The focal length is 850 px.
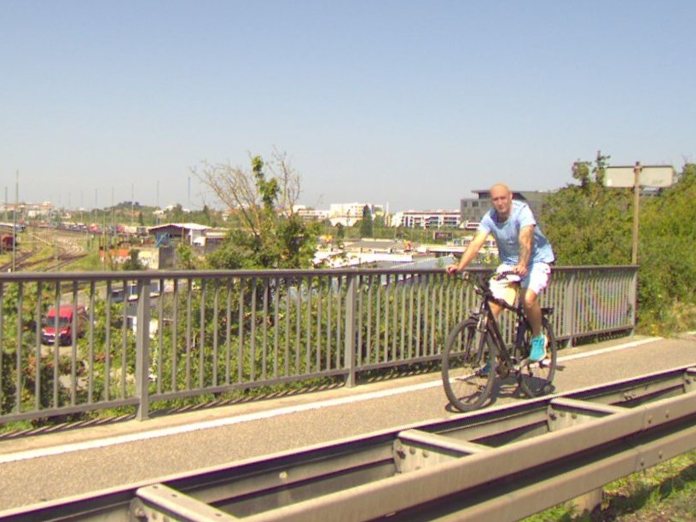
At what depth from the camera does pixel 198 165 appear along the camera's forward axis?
51.1 feet

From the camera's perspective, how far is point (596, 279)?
13585 millimetres

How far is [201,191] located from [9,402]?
2646cm

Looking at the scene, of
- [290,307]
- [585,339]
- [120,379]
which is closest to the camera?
[290,307]

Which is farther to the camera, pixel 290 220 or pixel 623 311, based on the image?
pixel 290 220

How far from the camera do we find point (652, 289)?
46.8ft

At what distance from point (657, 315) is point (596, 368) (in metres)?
5.68

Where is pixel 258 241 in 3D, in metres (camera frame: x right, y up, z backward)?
(-1.64, 0.34, -15.34)

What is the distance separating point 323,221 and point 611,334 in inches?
203

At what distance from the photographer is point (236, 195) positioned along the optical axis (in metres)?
14.4

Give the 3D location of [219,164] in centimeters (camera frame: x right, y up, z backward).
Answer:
(-256, 187, -1671)

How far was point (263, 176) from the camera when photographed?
15612 millimetres

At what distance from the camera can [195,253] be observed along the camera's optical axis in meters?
15.9

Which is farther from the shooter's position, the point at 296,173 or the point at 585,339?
the point at 296,173

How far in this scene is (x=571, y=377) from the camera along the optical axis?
9.02 m

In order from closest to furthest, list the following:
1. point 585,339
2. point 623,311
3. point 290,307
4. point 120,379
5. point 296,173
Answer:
point 290,307 → point 120,379 → point 585,339 → point 623,311 → point 296,173

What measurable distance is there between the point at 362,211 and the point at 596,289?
572cm

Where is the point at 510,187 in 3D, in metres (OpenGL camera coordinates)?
(1.30, 0.60, -7.46)

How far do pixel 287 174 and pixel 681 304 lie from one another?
700 centimetres

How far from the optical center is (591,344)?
11.8 metres

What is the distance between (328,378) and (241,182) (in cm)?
689

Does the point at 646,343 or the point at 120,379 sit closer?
the point at 120,379

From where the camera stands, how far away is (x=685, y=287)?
52.0ft
